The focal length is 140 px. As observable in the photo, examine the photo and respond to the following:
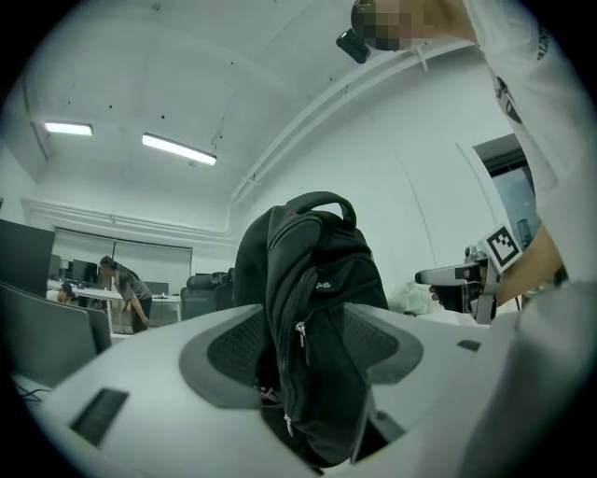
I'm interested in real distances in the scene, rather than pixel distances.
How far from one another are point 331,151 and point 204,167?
95.43 inches

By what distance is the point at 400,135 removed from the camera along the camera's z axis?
3.109 feet

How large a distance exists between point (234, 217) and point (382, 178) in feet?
9.583

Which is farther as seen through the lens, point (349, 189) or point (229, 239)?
point (229, 239)

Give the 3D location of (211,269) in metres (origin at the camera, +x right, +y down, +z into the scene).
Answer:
(-1.994, 0.712, 2.815)

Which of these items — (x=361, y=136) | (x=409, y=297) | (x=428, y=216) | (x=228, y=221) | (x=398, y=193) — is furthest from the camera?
(x=228, y=221)

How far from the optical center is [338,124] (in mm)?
1505

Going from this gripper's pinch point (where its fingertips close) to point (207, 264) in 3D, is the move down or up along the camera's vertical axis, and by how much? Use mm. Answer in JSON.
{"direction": "down", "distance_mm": 552}

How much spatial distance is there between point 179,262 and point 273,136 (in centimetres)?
317.4

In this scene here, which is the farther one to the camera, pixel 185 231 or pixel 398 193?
pixel 185 231

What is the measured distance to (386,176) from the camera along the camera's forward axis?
1.040 meters

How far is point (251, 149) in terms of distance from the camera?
225.7cm

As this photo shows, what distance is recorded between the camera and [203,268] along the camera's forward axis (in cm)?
273.1

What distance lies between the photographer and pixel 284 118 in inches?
71.21

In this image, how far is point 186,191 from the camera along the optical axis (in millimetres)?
2336

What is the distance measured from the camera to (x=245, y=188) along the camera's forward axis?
253.1 cm

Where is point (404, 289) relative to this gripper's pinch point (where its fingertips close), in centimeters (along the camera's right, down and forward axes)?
(61.0, 25.7, 58.7)

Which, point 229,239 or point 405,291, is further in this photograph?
point 229,239

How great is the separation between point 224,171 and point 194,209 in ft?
3.238

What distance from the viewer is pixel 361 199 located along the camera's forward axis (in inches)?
47.10

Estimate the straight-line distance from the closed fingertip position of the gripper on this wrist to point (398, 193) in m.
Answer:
1.217

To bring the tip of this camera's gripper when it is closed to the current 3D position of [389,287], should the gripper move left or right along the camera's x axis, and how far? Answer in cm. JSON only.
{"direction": "right", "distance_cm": 66.0}

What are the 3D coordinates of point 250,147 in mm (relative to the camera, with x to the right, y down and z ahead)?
(-894, -1631, 2199)

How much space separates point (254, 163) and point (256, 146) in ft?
1.683

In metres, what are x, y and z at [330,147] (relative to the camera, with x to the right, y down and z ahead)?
(0.377, -1.123, 1.548)

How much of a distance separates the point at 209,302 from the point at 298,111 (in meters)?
3.019

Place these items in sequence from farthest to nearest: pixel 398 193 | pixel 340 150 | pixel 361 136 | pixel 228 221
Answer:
pixel 228 221 > pixel 340 150 > pixel 361 136 > pixel 398 193
